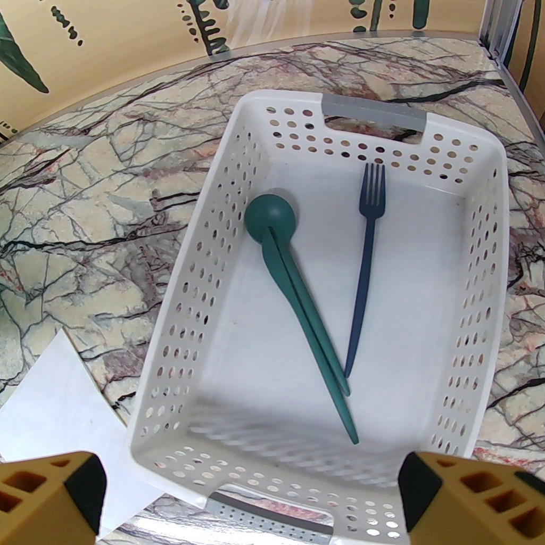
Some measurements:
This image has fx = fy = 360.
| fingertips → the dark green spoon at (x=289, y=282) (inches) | 8.0 |
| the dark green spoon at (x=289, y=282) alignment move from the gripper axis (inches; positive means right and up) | (1.0, -2.0) |
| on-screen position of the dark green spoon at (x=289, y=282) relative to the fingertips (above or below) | above |
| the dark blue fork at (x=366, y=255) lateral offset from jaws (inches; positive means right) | 3.4 |
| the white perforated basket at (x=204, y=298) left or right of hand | left |
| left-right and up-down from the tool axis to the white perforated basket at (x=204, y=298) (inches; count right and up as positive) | (-1.6, -2.1) |
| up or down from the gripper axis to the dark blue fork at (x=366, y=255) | down |
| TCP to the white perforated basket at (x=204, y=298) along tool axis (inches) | 6.9 |
